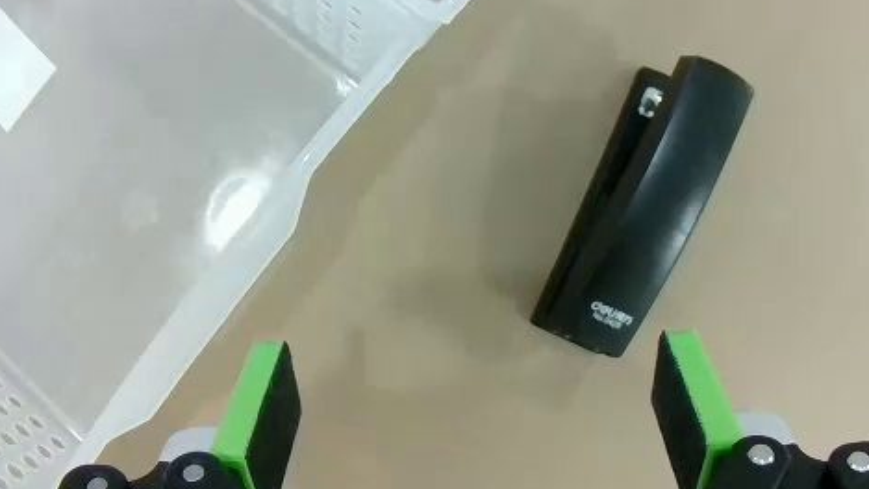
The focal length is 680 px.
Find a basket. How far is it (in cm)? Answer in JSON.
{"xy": [338, 121], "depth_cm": 19.0}
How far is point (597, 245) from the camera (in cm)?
23.3
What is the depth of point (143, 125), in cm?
24.9
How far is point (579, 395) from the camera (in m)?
0.262
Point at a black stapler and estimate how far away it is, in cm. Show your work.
Position in the image: (649, 206)
Edge pixels: (581, 347), (706, 60)
Size in pixels = √((706 − 581)² + (347 − 60)²) = 313 px
Real size ≈ 11.2 cm
Depth = focal length × real size / size in pixels = 680 × 11.2 / 313 = 24.3 cm
